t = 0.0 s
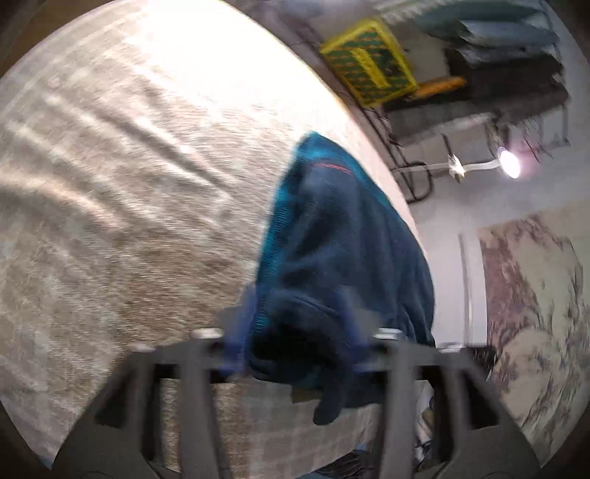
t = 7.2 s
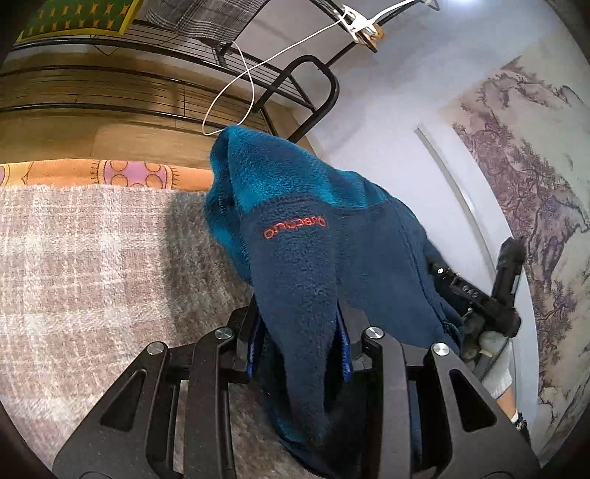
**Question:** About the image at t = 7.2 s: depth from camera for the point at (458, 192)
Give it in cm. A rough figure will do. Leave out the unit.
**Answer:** 73

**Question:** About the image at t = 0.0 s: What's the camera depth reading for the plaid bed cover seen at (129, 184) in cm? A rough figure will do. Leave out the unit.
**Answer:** 15

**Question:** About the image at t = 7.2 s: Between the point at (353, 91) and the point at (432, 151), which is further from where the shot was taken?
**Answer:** point at (353, 91)

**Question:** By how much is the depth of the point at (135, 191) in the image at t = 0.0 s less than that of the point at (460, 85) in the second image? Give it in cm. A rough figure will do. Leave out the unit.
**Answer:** 48

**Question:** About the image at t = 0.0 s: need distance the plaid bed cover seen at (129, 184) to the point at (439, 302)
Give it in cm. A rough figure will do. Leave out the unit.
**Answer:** 160

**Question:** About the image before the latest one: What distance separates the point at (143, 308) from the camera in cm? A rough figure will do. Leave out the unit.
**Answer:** 14

